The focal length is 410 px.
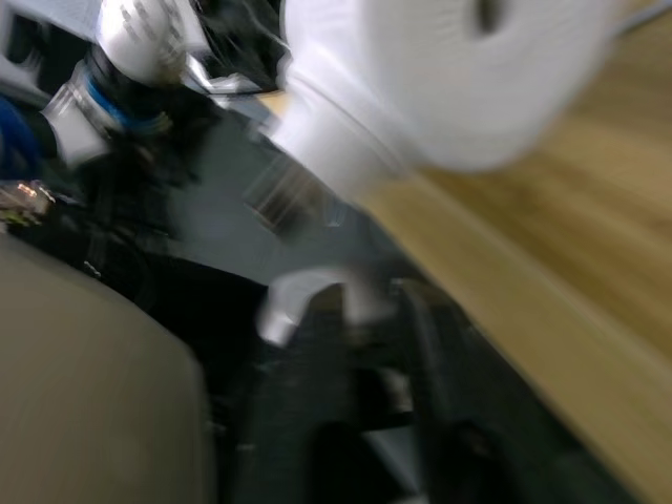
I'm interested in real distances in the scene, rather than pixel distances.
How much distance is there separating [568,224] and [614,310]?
5.6 centimetres

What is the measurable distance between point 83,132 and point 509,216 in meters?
0.311

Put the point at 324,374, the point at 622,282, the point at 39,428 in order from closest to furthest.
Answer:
the point at 324,374
the point at 39,428
the point at 622,282

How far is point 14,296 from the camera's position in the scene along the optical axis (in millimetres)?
210

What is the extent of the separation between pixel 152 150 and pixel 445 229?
244 millimetres

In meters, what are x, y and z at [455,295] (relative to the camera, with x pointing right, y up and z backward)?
(0.084, -0.030, -0.290)

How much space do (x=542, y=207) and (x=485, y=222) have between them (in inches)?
1.54

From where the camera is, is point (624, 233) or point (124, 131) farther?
point (124, 131)

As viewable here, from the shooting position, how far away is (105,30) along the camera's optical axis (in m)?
0.251

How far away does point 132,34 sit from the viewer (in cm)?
24.6

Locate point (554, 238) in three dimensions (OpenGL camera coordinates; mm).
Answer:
(133, 9, -246)

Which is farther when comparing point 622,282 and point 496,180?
point 496,180

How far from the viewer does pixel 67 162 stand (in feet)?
0.977

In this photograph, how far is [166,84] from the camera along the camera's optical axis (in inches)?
11.02

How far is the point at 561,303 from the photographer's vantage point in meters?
0.235

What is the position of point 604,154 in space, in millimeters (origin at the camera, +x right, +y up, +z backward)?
(157, 58, -236)

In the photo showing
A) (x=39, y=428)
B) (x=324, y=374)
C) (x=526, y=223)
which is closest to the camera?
(x=324, y=374)

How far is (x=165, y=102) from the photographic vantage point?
0.295 m

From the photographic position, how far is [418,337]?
0.230 feet

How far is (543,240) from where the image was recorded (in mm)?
251

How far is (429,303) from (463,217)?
23.5 cm

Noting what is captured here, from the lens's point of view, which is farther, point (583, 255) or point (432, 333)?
point (583, 255)

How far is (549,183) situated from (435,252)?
0.304 ft
